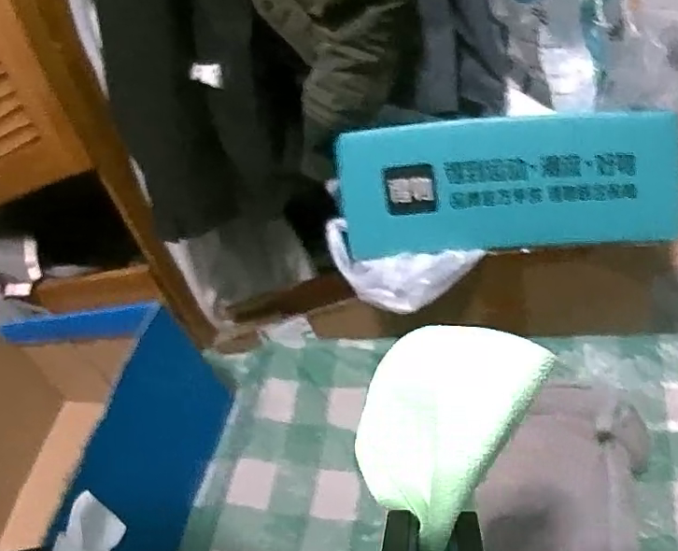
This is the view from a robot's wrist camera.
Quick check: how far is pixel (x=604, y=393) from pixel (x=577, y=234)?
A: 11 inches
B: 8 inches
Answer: A: 11 inches
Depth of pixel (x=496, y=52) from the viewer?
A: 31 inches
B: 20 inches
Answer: B: 20 inches
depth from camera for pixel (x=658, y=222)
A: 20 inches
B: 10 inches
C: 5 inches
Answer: A: 20 inches
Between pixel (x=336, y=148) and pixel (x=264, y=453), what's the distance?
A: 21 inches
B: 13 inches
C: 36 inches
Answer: B: 13 inches
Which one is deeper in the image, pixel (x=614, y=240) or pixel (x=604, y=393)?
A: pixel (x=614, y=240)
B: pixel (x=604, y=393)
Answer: A: pixel (x=614, y=240)
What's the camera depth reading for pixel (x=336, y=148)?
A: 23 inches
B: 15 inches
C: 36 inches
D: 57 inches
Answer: A: 23 inches
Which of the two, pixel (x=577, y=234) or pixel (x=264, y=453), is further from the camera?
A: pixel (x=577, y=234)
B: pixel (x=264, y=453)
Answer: A: pixel (x=577, y=234)
